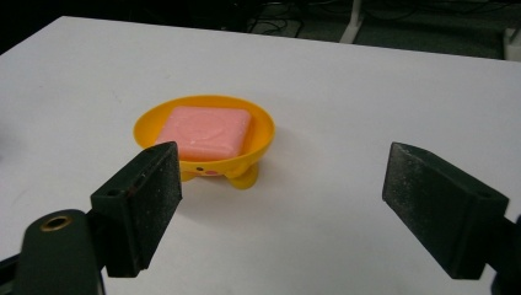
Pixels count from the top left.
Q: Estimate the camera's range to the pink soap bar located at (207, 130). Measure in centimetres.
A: About 22.2 cm.
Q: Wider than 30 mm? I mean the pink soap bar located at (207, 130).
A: yes
